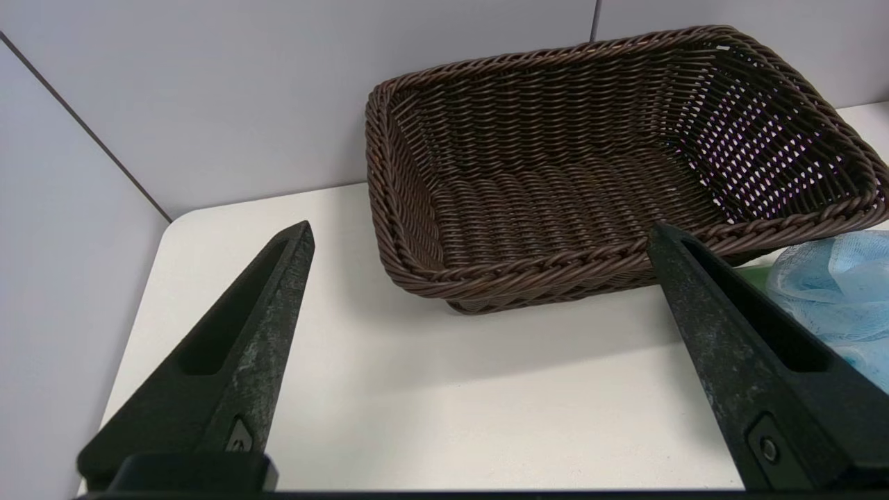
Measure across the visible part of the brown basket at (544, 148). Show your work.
Real span ~ 30.1 cm
Edge pixels: (371, 202), (854, 130)
Span in pixels = sqrt((854 - 371)**2 + (202 - 130)**2) = 488 px
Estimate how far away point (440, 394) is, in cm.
30.2
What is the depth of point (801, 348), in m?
0.078
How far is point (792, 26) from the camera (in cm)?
35.3
